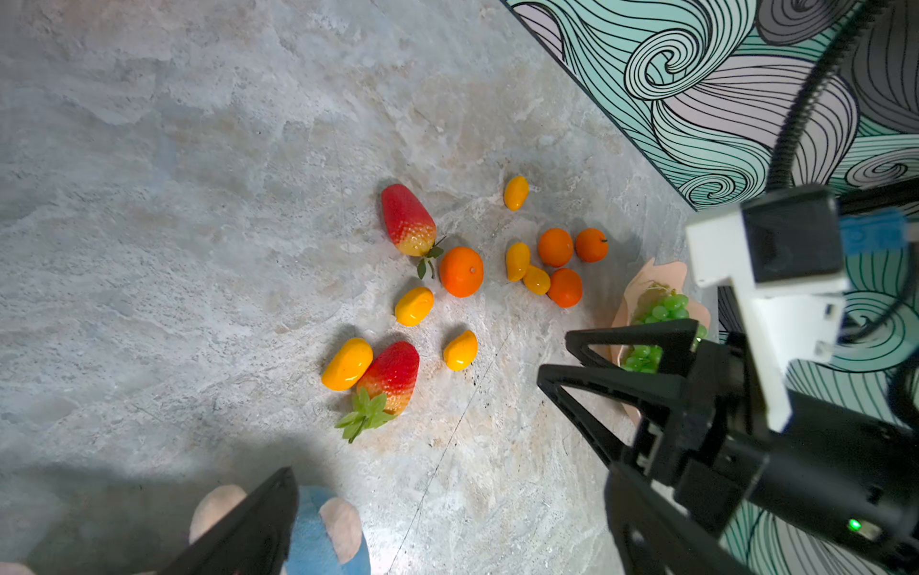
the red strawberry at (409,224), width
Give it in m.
About 0.036 metres across.

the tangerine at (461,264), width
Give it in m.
About 0.039 metres across.

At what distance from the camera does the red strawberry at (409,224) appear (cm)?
Approximately 25.7 centimetres.

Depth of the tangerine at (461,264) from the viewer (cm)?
The depth is 28.3 centimetres.

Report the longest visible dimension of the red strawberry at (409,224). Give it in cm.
around 6.0 centimetres

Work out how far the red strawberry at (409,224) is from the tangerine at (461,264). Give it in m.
About 0.056 metres, straight-line.

